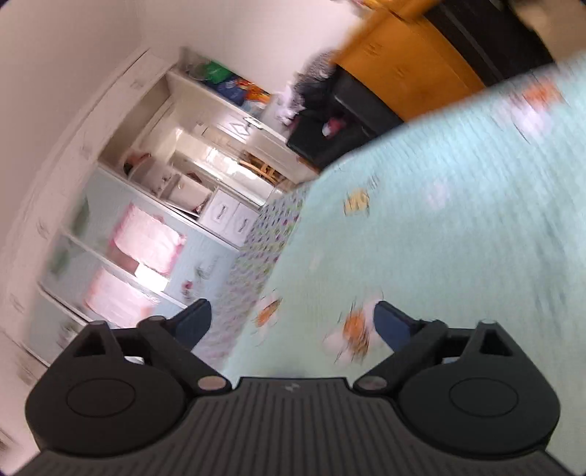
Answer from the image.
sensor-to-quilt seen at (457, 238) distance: 1.1 feet
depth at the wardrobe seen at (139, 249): 7.3 feet
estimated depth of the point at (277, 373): 1.9 feet
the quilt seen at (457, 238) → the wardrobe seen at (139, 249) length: 8.2 feet
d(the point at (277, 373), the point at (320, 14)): 6.4 feet
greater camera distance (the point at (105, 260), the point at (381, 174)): the point at (105, 260)
